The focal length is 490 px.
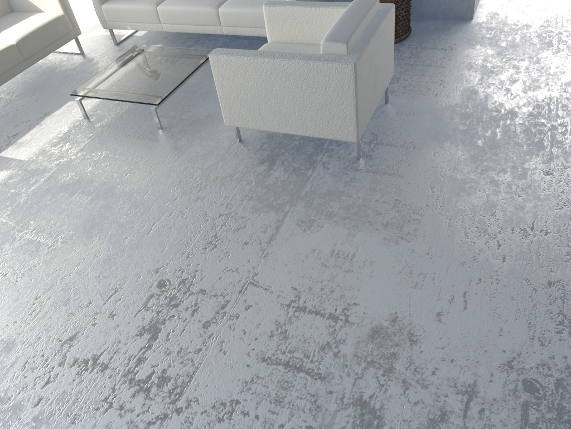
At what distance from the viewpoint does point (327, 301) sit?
80.3 inches

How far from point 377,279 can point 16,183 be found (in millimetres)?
2246

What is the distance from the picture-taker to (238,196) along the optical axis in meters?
2.62

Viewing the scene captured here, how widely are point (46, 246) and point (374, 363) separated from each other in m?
1.75

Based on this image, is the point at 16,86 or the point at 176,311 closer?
the point at 176,311

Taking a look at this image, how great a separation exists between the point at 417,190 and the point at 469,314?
30.0 inches

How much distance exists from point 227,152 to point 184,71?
2.76ft

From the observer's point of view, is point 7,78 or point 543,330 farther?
point 7,78

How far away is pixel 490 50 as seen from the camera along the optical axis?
3.45 metres

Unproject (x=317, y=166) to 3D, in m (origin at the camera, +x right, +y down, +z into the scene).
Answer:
(0.17, -0.26, 2.72)

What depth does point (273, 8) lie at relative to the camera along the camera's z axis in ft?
9.76

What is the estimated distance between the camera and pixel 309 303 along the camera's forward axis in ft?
6.71

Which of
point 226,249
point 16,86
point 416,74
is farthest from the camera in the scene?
point 16,86

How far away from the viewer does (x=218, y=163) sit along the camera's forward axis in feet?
9.40

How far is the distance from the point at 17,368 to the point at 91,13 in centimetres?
426

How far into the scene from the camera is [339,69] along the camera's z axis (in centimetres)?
233

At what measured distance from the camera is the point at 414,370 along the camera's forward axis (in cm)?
177

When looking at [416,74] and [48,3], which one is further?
[48,3]

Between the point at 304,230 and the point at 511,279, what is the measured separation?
92 centimetres

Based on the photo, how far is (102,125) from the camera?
3371 mm

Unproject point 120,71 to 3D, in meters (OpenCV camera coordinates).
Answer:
(-1.18, -1.02, 3.53)

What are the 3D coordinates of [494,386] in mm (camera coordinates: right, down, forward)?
(713, 587, 1688)

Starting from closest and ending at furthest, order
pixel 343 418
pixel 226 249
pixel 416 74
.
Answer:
pixel 343 418 < pixel 226 249 < pixel 416 74
